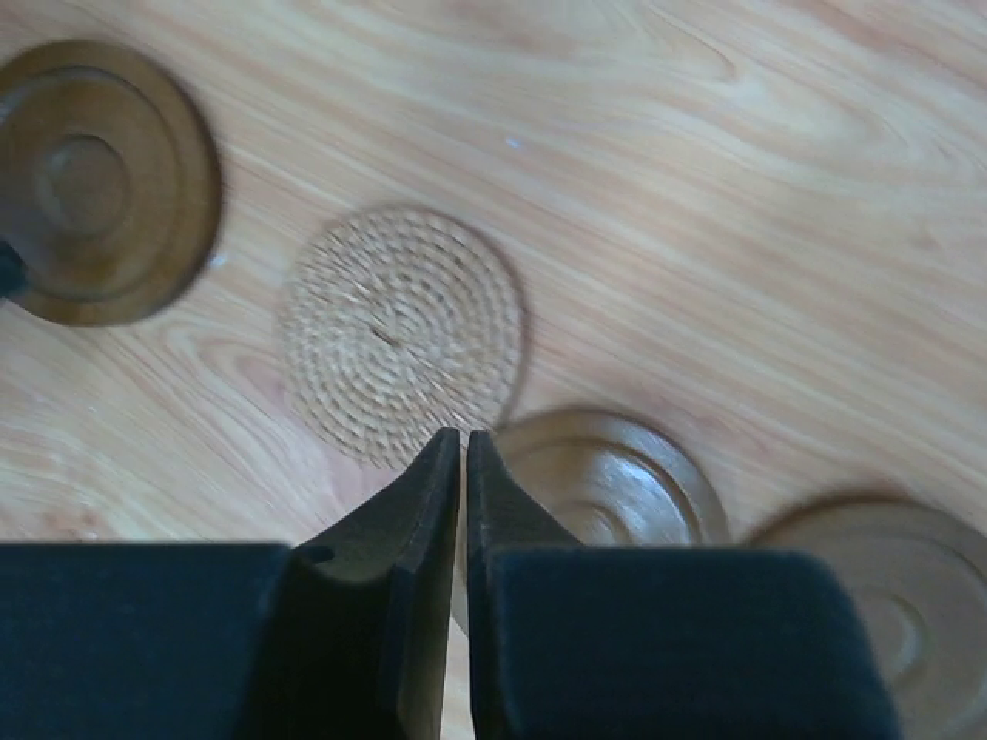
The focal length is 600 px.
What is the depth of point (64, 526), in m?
0.26
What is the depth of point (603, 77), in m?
0.21
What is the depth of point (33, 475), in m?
0.26
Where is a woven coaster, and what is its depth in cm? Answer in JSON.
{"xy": [403, 316], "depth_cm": 22.7}
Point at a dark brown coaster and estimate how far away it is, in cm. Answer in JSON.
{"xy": [108, 153], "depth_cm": 23.3}
